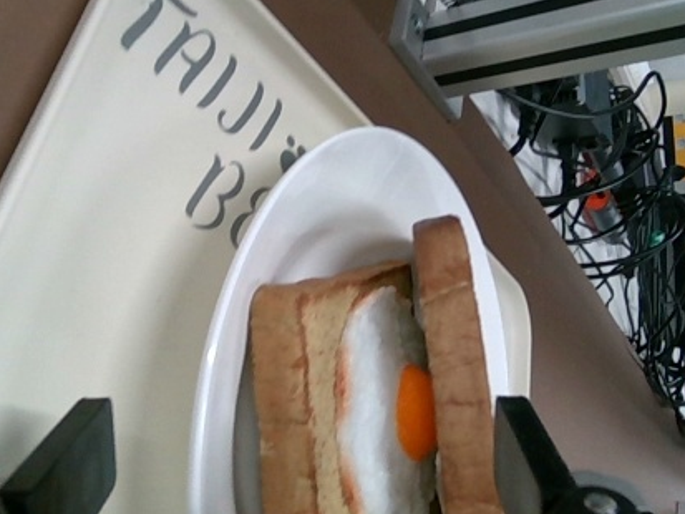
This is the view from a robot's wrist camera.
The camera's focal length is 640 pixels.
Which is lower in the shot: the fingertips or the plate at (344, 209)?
the fingertips
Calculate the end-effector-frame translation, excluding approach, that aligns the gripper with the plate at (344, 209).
right: 0.4 inches, up: 1.4 inches
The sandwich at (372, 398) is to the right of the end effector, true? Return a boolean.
true
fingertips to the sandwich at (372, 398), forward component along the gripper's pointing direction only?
about 2.2 inches
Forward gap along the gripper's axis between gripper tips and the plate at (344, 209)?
about 4.1 inches
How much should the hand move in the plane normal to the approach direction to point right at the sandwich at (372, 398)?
right: 0.7 inches, down: 0.9 inches
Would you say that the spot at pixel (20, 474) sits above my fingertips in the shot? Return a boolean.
false
